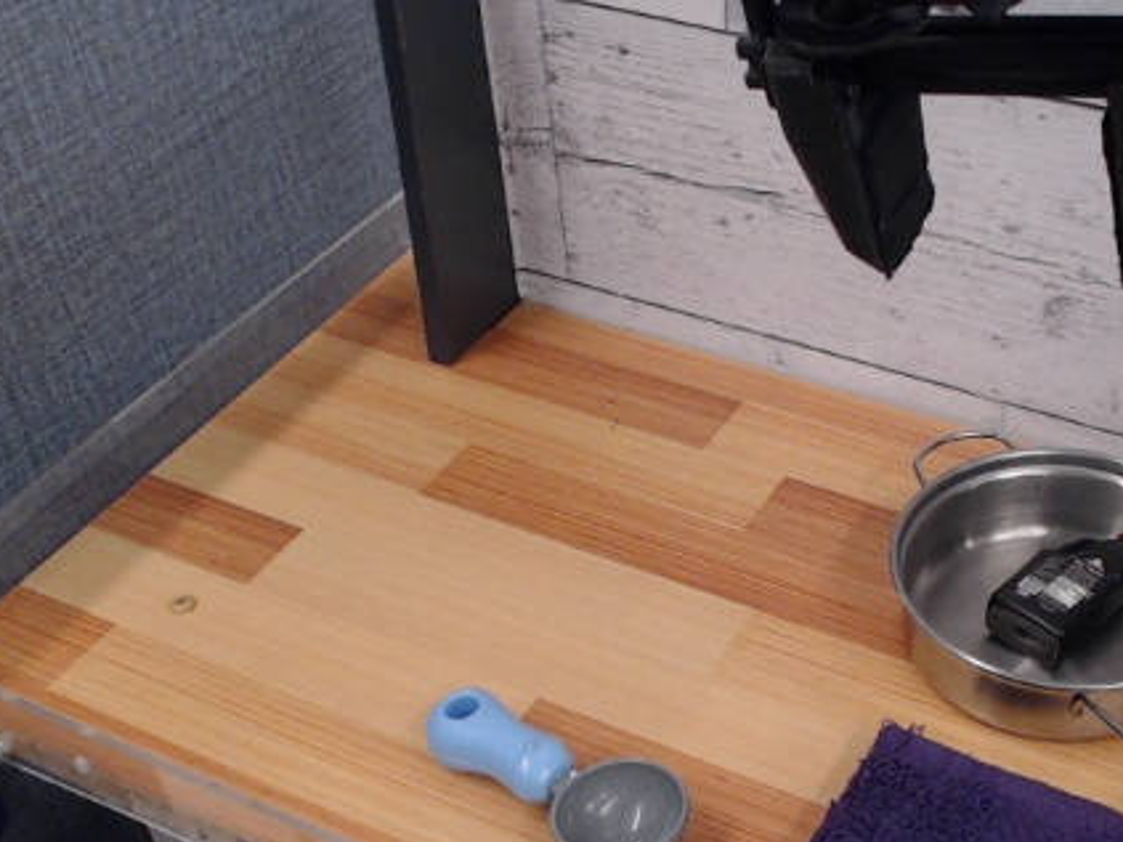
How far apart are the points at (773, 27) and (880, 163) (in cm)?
3.3
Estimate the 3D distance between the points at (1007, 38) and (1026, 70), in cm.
0.7
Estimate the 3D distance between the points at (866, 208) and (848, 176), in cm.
0.8
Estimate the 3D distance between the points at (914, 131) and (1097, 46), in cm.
5.7
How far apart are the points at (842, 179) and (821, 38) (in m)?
0.027
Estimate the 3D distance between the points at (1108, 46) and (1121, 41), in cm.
0.2
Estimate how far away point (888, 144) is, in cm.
32.0
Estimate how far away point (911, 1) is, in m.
0.276
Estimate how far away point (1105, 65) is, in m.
0.280
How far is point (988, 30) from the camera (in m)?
0.291
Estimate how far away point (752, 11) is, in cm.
30.3
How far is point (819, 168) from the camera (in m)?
0.313
